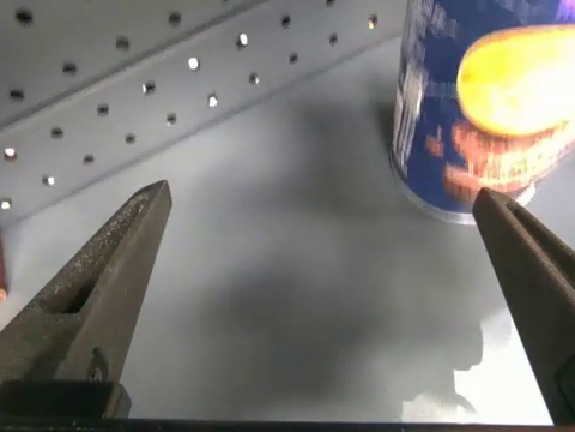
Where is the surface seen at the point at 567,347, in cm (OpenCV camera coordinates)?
(5.9, 2.8, 8.1)

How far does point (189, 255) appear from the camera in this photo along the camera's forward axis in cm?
19.2

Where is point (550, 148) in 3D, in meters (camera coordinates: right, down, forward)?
(0.084, -0.022, 0.125)

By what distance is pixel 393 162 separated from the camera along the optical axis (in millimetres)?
187

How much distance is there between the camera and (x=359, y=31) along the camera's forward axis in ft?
0.709

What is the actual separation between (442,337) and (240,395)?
86 mm

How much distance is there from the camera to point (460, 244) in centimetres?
17.3

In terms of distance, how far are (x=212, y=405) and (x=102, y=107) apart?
0.146 m

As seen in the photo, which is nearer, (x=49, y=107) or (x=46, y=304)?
(x=46, y=304)

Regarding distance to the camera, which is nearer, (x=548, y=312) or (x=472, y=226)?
(x=548, y=312)

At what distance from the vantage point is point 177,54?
0.604 ft

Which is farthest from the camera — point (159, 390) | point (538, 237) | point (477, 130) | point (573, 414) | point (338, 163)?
point (338, 163)

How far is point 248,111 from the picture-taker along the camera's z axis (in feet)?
0.739

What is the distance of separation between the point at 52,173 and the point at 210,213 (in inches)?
3.40

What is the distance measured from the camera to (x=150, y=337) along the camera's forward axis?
0.177 metres

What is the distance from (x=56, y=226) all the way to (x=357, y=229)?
0.159 m

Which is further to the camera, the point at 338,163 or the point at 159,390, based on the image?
the point at 338,163

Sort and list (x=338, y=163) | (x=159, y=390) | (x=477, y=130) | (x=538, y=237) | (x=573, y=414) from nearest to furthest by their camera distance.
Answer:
(x=573, y=414) < (x=538, y=237) < (x=477, y=130) < (x=159, y=390) < (x=338, y=163)

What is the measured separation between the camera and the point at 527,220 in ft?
0.342

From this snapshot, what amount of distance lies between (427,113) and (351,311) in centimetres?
8.6

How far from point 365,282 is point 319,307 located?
0.076 feet

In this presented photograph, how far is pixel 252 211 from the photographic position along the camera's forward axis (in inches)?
7.74

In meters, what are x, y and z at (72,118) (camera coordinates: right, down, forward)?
(-0.102, -0.047, 0.187)
